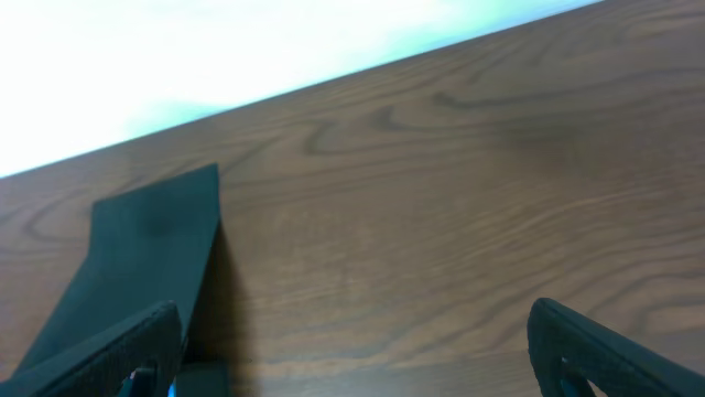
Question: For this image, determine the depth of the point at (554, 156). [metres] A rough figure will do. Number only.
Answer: 0.37

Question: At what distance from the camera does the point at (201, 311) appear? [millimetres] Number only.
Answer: 409

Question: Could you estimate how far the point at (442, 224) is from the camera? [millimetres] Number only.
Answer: 374

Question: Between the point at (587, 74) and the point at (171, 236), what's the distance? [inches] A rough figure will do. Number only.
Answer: 21

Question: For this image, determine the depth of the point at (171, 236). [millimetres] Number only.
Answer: 445

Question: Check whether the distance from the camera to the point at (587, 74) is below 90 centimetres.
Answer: Yep.

